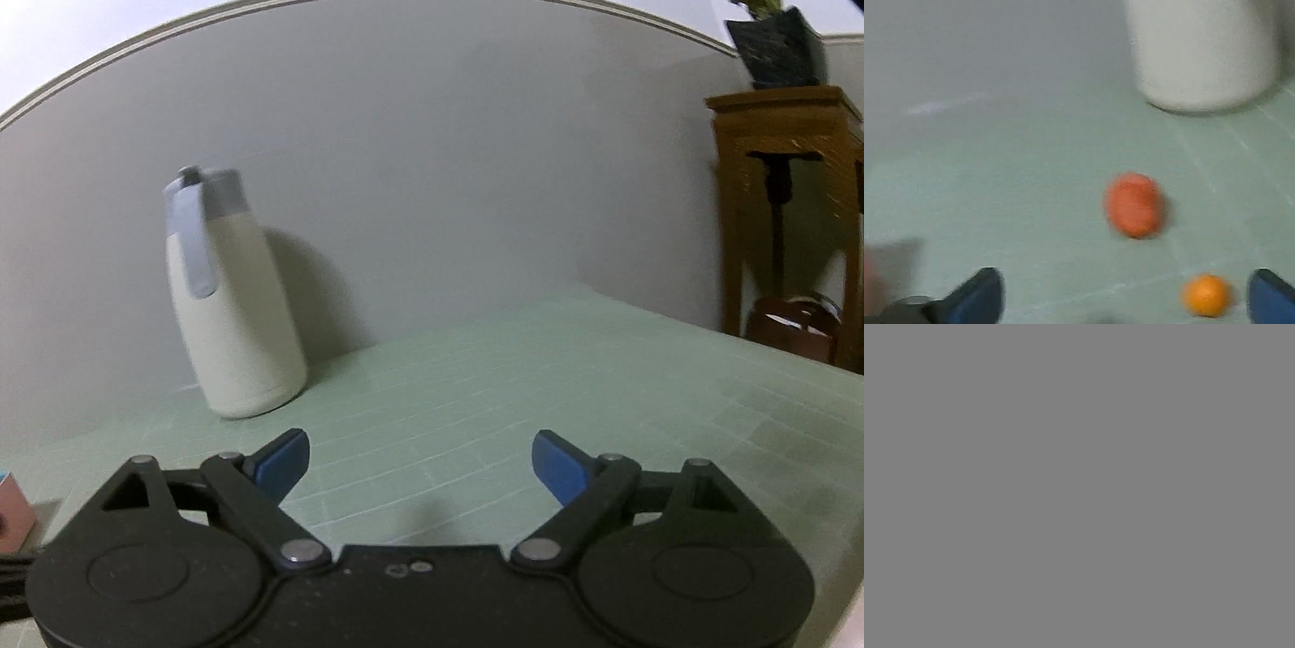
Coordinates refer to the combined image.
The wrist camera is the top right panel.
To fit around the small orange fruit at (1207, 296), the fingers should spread 0.02 m.
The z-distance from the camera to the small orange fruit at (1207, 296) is 0.20 m.
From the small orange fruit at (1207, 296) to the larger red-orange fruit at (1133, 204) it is 0.07 m.
